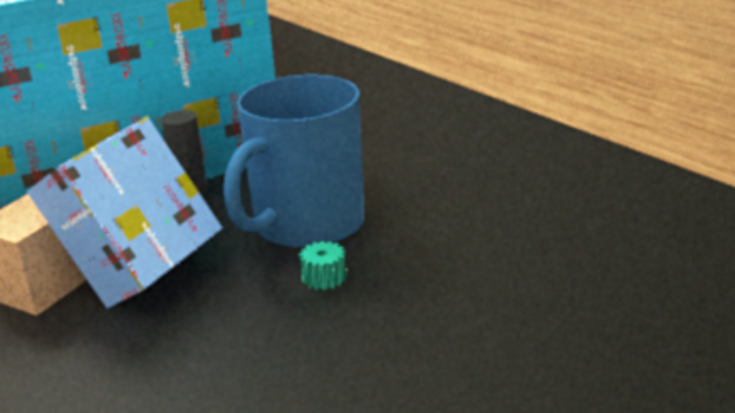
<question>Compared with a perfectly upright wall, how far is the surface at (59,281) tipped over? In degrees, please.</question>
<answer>0</answer>
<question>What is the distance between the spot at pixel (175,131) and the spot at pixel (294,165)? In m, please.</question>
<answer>0.120</answer>
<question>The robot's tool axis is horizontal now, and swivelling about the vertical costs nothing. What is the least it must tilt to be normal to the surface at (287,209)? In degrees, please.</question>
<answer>1</answer>
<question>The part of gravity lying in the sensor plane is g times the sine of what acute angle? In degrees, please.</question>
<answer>61</answer>
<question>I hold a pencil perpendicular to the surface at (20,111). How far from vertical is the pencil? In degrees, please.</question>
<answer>90</answer>
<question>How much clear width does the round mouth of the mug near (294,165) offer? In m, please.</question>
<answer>0.080</answer>
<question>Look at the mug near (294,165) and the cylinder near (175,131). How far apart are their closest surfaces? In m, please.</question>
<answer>0.052</answer>
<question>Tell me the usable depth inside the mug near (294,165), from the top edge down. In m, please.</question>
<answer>0.093</answer>
